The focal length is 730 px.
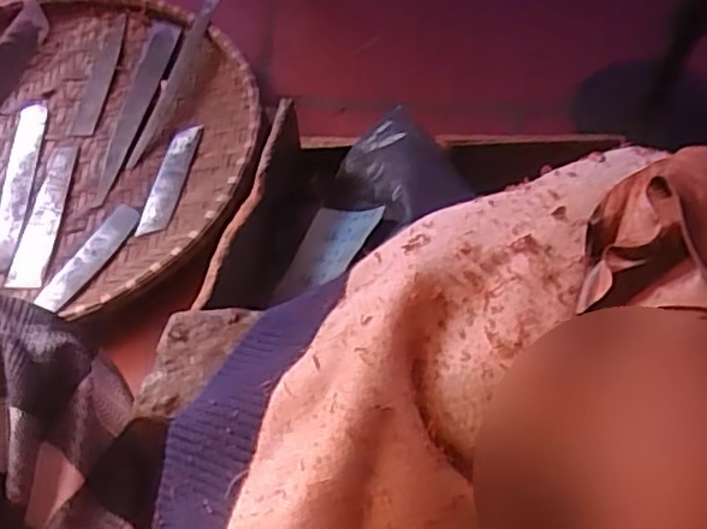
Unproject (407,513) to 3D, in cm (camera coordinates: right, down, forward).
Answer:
(1.8, 8.3, 24.4)

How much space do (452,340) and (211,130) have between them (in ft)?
1.214

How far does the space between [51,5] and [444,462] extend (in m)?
0.560

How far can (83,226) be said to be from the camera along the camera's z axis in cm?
52.0

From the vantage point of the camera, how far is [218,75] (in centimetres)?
58.7

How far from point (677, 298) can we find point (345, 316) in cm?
12.1

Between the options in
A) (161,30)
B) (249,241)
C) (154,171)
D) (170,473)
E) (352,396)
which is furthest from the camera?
(161,30)

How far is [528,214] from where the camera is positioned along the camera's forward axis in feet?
0.827

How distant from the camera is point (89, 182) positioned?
0.544 meters

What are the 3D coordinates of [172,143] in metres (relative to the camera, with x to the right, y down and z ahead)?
(-0.138, -0.092, 0.557)

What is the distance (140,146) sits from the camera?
55.8 centimetres

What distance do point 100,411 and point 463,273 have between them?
183 millimetres

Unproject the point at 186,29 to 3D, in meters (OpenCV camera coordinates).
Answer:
(-0.140, -0.197, 0.613)

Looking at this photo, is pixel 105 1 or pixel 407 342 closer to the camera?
pixel 407 342

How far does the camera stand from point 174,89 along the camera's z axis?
58.4 centimetres

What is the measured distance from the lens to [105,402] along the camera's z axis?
33.5 centimetres

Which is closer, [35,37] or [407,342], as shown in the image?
[407,342]

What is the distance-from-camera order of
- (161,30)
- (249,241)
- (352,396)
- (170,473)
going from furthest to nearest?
1. (161,30)
2. (249,241)
3. (170,473)
4. (352,396)

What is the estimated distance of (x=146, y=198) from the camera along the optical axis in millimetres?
533

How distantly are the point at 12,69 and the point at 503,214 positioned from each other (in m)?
0.509

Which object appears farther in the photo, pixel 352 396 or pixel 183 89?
pixel 183 89

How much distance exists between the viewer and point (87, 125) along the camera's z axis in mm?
574
